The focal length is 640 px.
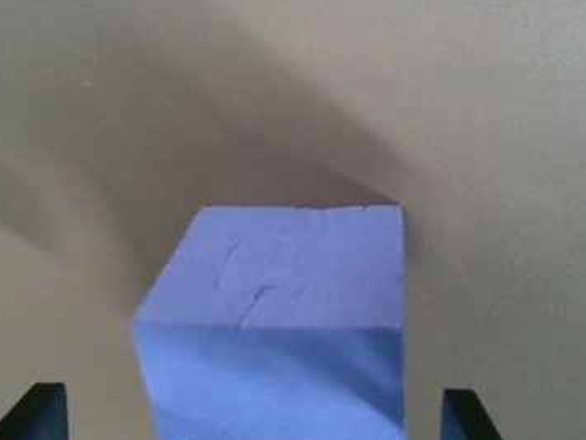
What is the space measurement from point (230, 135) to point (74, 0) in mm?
57

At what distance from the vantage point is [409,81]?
6.63 inches

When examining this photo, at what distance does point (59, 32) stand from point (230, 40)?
0.05 m

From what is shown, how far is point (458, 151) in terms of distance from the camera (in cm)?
17.5

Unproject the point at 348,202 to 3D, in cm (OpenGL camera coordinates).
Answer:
(1.6, 0.5, -18.8)

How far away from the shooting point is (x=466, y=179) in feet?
0.59

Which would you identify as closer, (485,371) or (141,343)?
(141,343)

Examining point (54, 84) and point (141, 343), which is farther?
point (54, 84)

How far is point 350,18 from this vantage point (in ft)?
0.54

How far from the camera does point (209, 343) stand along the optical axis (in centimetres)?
14.4

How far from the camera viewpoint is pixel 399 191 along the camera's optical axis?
7.22 inches

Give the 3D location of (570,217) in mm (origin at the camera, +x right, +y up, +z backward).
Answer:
(78, 1, -179)

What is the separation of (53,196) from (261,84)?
79mm

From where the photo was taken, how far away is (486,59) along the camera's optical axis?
16.3 cm

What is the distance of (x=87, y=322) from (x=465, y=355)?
0.420 feet

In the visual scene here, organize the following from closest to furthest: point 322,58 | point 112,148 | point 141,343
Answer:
point 141,343 < point 322,58 < point 112,148

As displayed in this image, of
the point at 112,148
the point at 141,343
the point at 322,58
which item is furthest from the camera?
the point at 112,148

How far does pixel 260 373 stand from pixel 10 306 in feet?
0.40

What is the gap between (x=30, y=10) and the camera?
176mm

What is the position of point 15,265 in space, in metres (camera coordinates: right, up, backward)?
(-0.094, -0.015, -0.218)

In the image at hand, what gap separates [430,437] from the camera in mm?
224

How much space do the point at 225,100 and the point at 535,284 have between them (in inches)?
4.19

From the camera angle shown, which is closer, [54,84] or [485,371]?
[54,84]
